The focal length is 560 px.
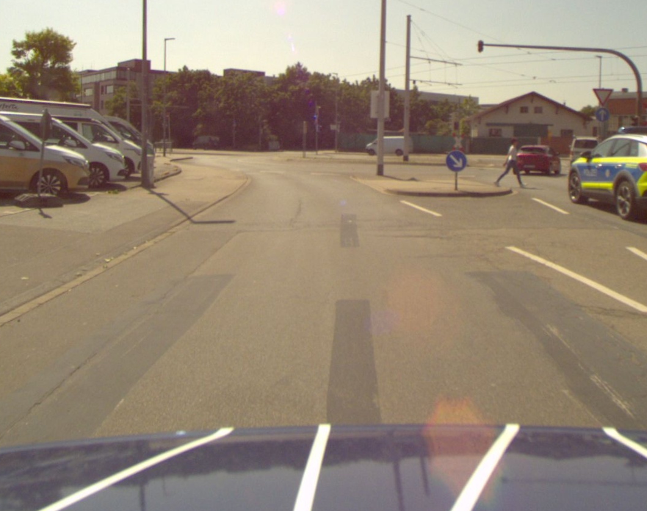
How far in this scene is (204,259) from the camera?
8489 mm

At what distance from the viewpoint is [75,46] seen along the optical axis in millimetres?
61838

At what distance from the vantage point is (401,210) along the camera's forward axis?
12.7m

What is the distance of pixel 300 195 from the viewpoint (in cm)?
1664

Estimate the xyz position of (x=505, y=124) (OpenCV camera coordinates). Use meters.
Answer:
(22.47, -16.20, 66.32)

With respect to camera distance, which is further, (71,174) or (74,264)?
(71,174)

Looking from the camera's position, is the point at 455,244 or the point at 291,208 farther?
the point at 291,208

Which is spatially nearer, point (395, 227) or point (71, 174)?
point (395, 227)

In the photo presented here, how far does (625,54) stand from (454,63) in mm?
14611

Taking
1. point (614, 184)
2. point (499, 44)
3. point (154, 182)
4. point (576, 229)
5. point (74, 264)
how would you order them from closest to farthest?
point (74, 264)
point (576, 229)
point (614, 184)
point (154, 182)
point (499, 44)

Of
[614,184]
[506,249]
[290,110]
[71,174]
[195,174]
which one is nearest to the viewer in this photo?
[506,249]

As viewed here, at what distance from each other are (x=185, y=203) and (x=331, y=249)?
6710 mm

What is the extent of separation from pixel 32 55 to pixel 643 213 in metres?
67.0

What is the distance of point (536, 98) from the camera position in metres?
65.1

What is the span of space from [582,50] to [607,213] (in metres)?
18.5

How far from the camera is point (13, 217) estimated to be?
35.6 ft

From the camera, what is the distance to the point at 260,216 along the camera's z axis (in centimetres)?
1240

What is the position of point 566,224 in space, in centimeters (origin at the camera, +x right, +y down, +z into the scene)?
(460, -63, 1051)

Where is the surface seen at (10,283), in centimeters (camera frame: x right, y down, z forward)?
(-366, 28, 672)

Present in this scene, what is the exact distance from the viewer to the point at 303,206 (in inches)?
554

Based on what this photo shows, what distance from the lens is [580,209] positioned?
12.6 m

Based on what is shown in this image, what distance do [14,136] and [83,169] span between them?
5.34ft

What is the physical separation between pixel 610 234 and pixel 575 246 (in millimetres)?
1387
